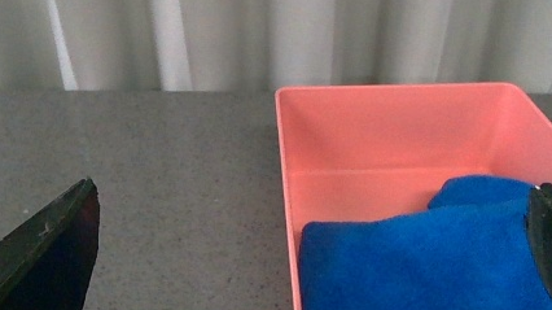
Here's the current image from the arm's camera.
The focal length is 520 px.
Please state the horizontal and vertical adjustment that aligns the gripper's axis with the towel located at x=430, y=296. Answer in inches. The sideways and vertical offset from the gripper's axis to the towel located at x=430, y=296 is 4.3in right and 9.4in down.
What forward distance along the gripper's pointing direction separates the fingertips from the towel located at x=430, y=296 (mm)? In the gripper's forward direction, the gap from the tips to the towel located at x=430, y=296 measures 159mm.
